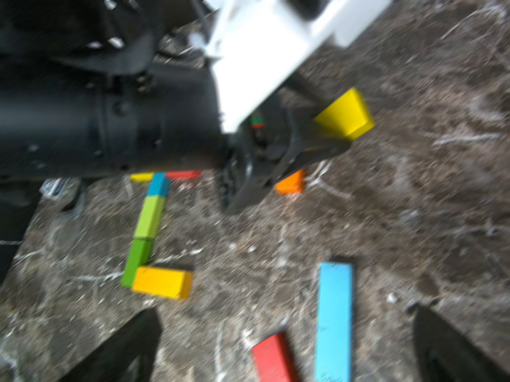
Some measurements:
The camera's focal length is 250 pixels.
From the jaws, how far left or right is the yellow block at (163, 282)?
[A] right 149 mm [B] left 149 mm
B
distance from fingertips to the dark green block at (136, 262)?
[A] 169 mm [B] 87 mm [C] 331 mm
C
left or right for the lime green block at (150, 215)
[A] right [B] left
B
